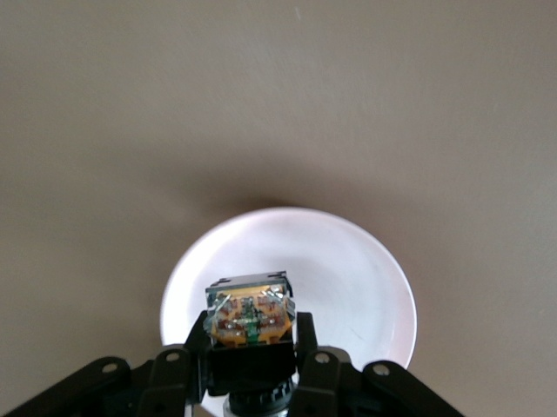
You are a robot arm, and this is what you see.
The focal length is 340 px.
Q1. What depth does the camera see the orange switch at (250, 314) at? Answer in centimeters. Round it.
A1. roughly 13 cm

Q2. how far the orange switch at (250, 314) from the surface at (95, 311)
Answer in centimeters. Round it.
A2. roughly 19 cm

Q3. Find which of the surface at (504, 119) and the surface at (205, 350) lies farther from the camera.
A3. the surface at (504, 119)

